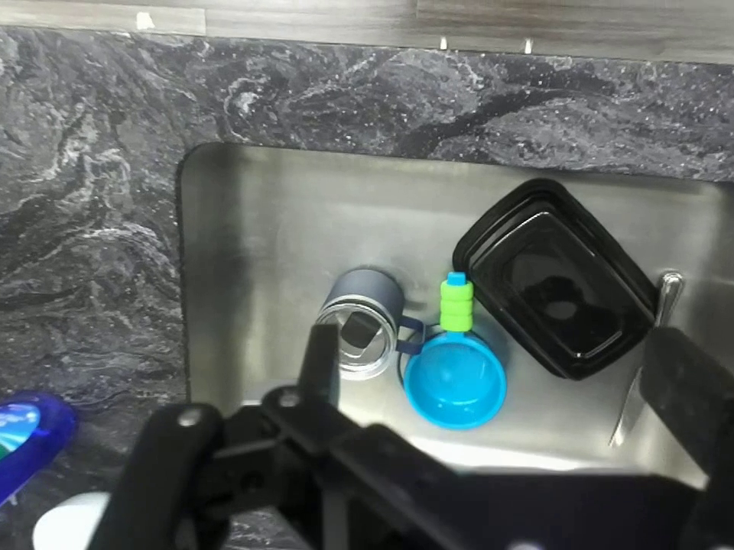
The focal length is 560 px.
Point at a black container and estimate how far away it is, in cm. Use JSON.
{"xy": [565, 291], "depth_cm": 58.9}
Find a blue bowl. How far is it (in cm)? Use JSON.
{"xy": [453, 375], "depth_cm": 69.0}
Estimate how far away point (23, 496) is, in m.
0.692
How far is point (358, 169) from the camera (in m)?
0.617
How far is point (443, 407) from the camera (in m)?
0.695
